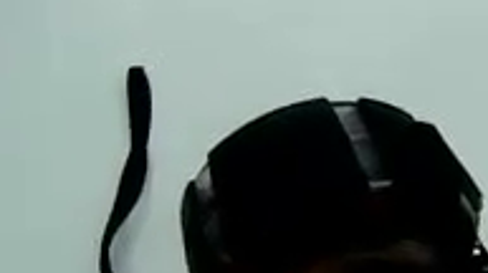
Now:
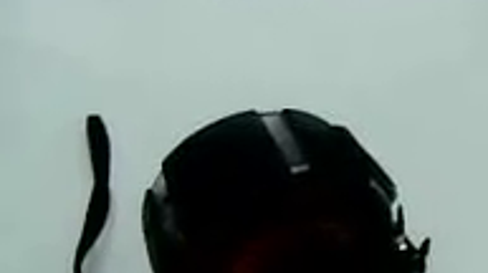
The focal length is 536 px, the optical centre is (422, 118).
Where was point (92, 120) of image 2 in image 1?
[134, 72]
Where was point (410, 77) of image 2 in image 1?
[486, 48]
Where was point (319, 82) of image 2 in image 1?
[387, 46]
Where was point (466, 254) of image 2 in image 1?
out of view
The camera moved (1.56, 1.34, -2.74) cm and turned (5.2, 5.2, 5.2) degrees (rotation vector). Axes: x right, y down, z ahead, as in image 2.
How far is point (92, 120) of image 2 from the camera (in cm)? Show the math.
Same point in image 1: (134, 72)
Lens distortion: too large to triangulate
Estimated depth ≈ 28.4 cm
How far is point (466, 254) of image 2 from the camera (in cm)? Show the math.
Same point in image 1: out of view, so can't triangulate
Estimated depth ≈ 24.7 cm
